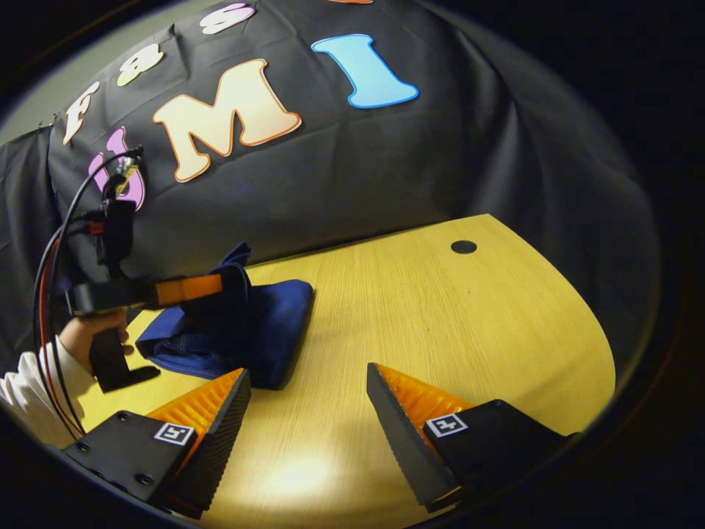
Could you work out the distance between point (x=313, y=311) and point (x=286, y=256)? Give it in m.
~0.276 meters
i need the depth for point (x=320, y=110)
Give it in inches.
~16.1 inches
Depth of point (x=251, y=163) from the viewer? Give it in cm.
~46.6 centimeters
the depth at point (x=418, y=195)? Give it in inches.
~21.3 inches
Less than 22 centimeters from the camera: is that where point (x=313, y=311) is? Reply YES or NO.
NO
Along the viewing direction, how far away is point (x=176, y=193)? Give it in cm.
~47.7 centimeters
